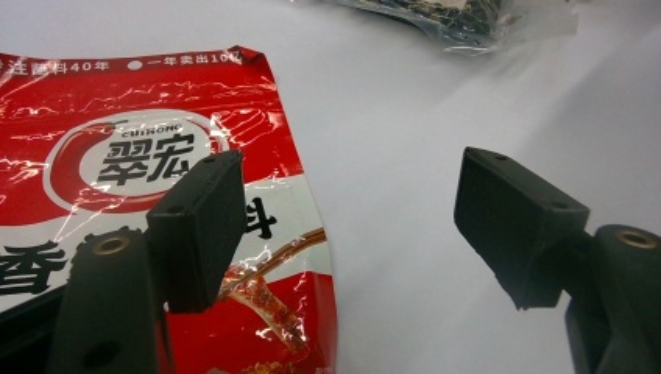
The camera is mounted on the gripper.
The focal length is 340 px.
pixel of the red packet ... (117, 156)
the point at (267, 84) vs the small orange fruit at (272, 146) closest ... Small orange fruit not visible.
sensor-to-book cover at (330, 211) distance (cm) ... Not found.
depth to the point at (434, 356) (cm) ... 13.7
